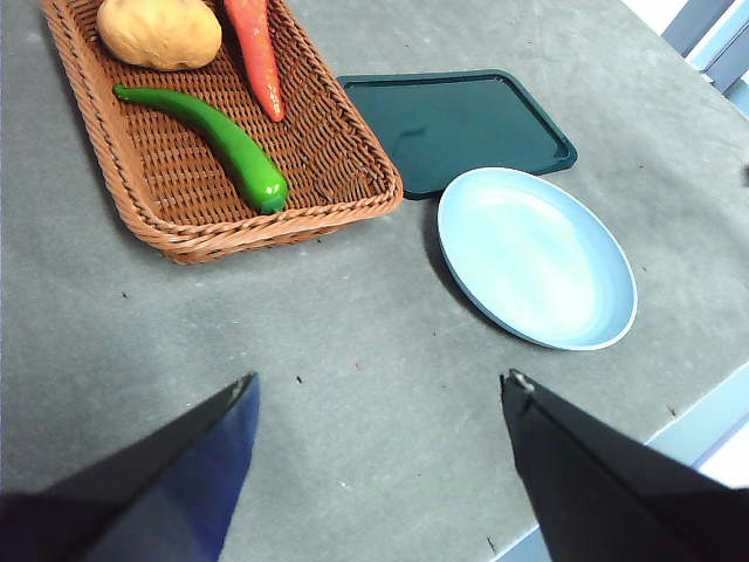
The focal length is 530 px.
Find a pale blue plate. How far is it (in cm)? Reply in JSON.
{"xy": [529, 254], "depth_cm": 50.3}
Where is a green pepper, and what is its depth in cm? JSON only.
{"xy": [259, 180], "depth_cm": 37.7}
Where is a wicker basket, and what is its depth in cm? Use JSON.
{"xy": [178, 201], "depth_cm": 38.1}
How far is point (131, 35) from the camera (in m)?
0.408
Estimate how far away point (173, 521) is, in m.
0.088
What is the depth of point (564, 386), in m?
0.428
